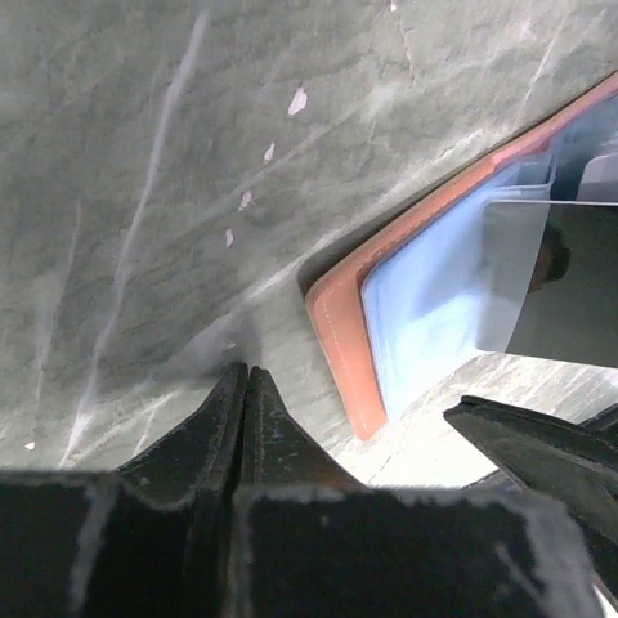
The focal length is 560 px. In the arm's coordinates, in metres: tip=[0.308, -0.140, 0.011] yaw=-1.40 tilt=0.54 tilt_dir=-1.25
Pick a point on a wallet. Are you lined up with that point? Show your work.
Wallet: at (412, 305)
Going straight down, the gripper lands at: (244, 369)
Error right in the image: about 0.048 m
Error up in the image: about 0.009 m
Image right, in the arm's axes = (cos(yaw), sin(yaw)) = (cos(-1.40), sin(-1.40)) = (0.170, -0.985)
Image up, in the arm's axes = (-sin(yaw), cos(yaw)) = (0.985, 0.170)
Move = error right * image right + error up * image up = 0.048 * (0.170, -0.985) + 0.009 * (0.985, 0.170) = (0.017, -0.046) m
New position = tip + move = (0.308, -0.140) + (0.017, -0.046) = (0.325, -0.186) m
Distance to move = sqrt(0.017^2 + (-0.046)^2) = 0.049 m
Lined up (within 0.02 m)? 0.049 >= 0.02, so no
